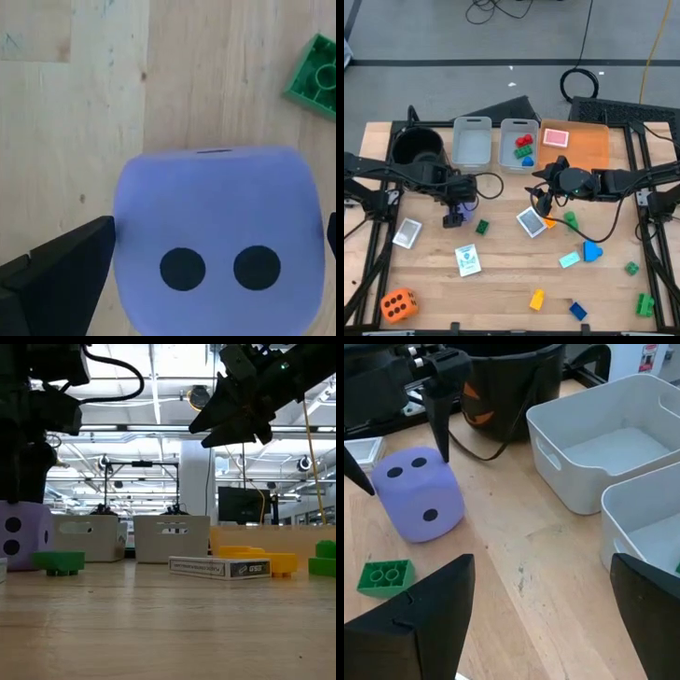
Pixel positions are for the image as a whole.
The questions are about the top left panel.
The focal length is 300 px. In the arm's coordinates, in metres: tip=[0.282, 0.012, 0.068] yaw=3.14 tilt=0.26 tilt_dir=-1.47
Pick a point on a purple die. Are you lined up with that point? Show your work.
Purple die: at (219, 237)
Spot straight below the gripper: (219, 224)
Gap right in the picture ~ 0.000 m
Gap up in the picture ~ -0.004 m
Picture right, in the arm's axes = (cos(yaw), sin(yaw)) = (cos(3.14), sin(3.14)) = (-1.000, 0.002)
Picture up, in the arm's axes = (-sin(yaw), cos(yaw)) = (-0.002, -1.000)
Move = gap right * picture right + gap up * picture up = 0.000 * (-1.000, 0.002) + (-0.004) * (-0.002, -1.000) = (0.000, 0.004) m
Target = tip + move = (0.282, 0.012) + (0.000, 0.004) = (0.282, 0.016) m
Distance to move = sqrt(0.000**2 + 0.004**2) = 0.004 m
Lined up (within 0.02 m)? 0.004 < 0.02, so yes
